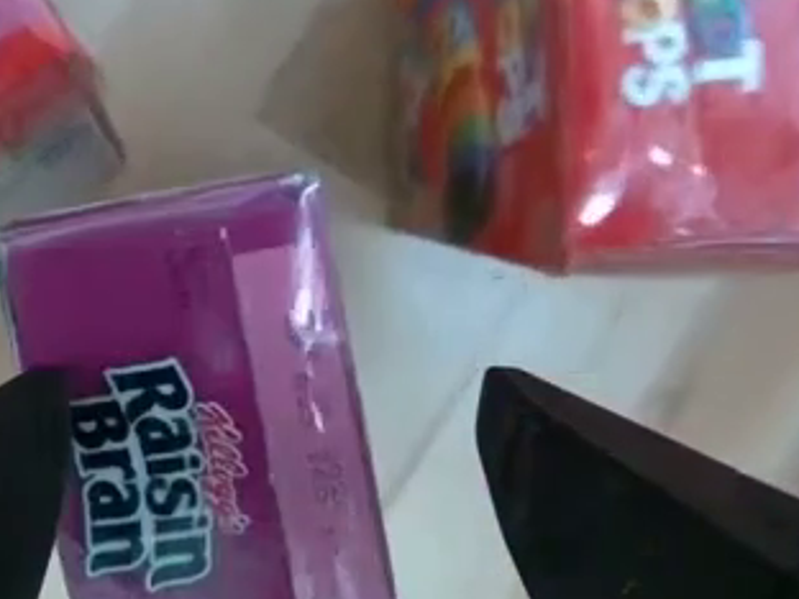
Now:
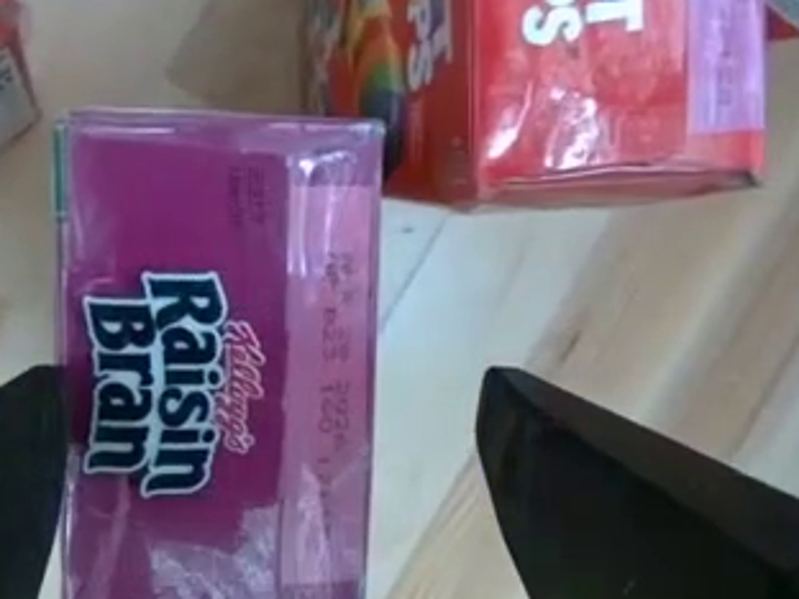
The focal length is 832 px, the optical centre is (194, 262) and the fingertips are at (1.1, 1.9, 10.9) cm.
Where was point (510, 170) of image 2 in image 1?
[606, 239]
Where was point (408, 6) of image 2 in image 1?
[499, 56]
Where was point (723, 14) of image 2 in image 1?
out of view
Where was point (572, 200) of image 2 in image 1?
[678, 271]
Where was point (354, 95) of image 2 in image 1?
[442, 145]
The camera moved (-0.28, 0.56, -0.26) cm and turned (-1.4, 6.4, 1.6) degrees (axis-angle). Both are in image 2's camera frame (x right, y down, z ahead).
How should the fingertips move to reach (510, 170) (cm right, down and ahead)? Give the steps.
In image 1: (606, 239)
Lens distortion: small
Without the rotation = (606, 239) rotated by (1.4, -6.4, -1.6) degrees = (495, 210)
Parallax in y = 210 - 170 = 40 px
Pixels from centre = 210 - 262 = -52 px
Depth = (focal length * move down - pixels from centre * move ahead) / parallax = (832 * 0.56 - (-52) * (-0.26)) / 40 = (465.92 - 13.52) / 40 = 452.4 / 40 = 11.3 cm
Right of the camera = (x - centre x) * depth / focal length = (510 - 194) * 11.3 / 832 = 4.3 cm
Down from the camera = (y - centre y) * depth / focal length = (170 - 262) * 11.3 / 832 = -1.2 cm
From the fingertips = (right, down, depth) - fingertips = (4.3, -1.2, 11.3) - (1.1, 1.9, 10.9) = (3.2, -3.1, 0.4) cm
Between the fingers? no
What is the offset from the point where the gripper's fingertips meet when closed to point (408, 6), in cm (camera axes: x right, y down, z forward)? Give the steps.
In image 1: (499, 56)
Lens distortion: small
Without the rotation = (499, 56) rotated by (1.4, -6.4, -1.6) degrees = (393, 35)
Parallax in y = 35 - 6 = 29 px
Pixels from centre = 35 - 262 = -227 px
Depth = (focal length * move down - pixels from centre * move ahead) / parallax = (832 * 0.56 - (-227) * (-0.26)) / 29 = (465.92 - 59.02) / 29 = 406.9 / 29 = 14.0 cm
Right of the camera = (x - centre x) * depth / focal length = (408 - 194) * 14.0 / 832 = 3.6 cm
Down from the camera = (y - centre y) * depth / focal length = (6 - 262) * 14.0 / 832 = -4.3 cm
From the fingertips = (right, down, depth) - fingertips = (3.6, -4.3, 14.0) - (1.1, 1.9, 10.9) = (2.5, -6.2, 3.1) cm
Between the fingers? no
